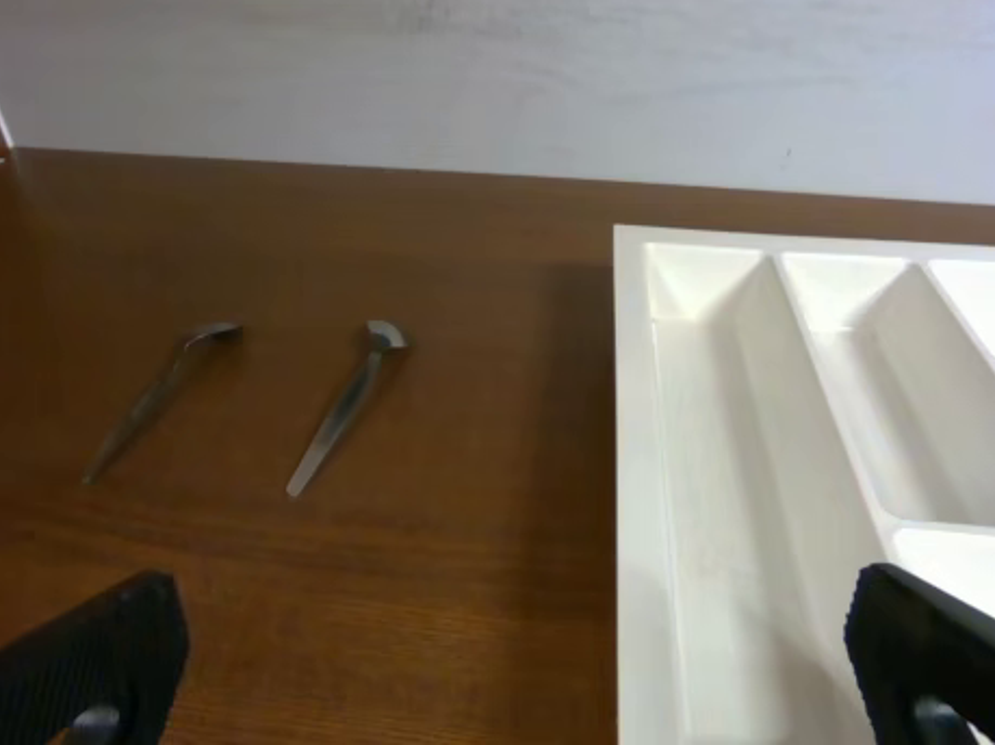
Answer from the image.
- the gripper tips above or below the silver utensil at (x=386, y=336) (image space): Below.
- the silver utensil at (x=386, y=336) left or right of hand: Left.
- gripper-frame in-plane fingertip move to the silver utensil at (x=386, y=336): Left 3in, then down 4in.
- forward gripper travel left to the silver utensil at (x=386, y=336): 12in.
